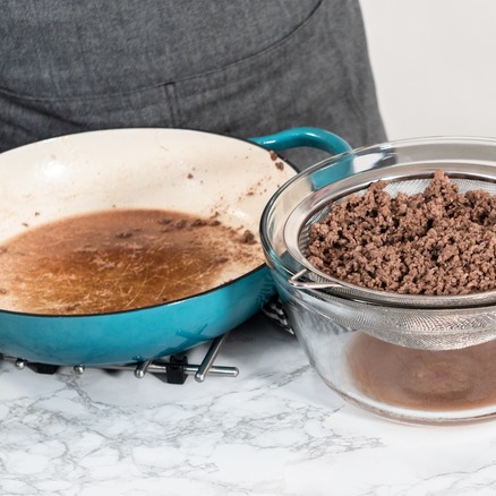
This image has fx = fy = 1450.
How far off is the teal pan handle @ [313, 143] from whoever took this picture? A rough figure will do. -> Approx. 111 cm.
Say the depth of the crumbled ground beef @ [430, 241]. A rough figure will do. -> Approx. 90 cm.
